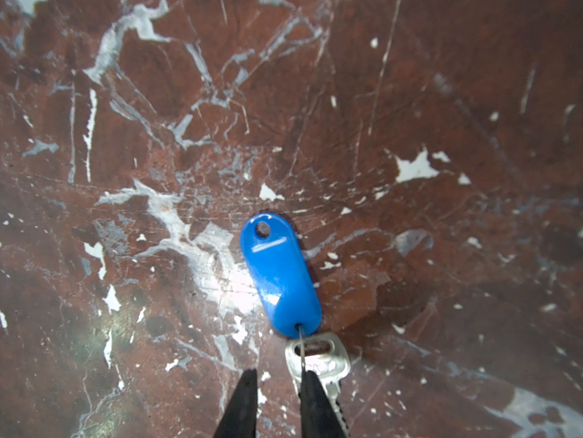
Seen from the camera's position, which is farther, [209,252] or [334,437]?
[209,252]

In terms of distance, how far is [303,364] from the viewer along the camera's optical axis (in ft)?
0.336

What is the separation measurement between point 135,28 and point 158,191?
0.055 meters

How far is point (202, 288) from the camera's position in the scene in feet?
0.374

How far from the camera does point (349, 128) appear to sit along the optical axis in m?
0.091

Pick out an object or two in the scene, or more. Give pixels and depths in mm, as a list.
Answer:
- blue key (278, 273): 100 mm

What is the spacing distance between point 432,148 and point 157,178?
101mm

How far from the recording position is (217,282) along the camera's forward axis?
0.112 metres

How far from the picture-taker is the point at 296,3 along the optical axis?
8.6 cm

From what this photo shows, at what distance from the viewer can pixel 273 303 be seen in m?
0.102

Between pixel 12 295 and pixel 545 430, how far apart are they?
0.251m

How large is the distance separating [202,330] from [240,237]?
48 mm

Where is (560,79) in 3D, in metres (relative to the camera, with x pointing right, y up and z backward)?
(0.073, 0.035, -0.079)

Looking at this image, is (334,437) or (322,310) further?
(322,310)

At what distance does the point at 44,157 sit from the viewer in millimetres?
115

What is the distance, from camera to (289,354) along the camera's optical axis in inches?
4.39

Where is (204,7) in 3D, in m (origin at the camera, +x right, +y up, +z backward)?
(-0.030, 0.066, -0.091)

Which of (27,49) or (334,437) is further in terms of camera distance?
(27,49)
